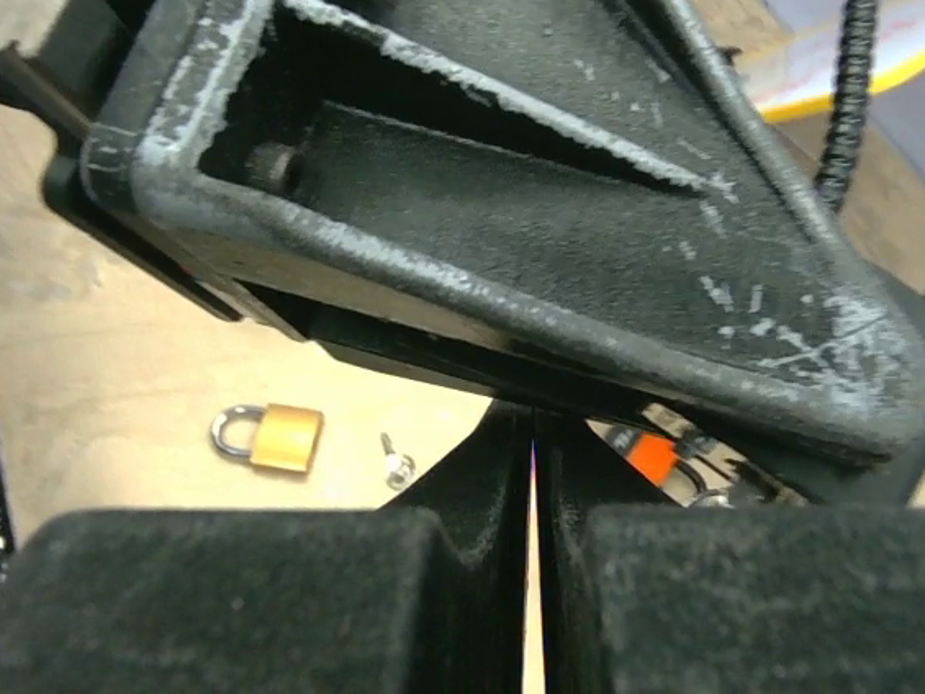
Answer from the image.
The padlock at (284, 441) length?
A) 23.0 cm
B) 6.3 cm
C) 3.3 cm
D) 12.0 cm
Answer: B
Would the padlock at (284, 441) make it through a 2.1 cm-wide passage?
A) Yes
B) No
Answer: B
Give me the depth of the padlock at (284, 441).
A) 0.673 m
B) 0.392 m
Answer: B
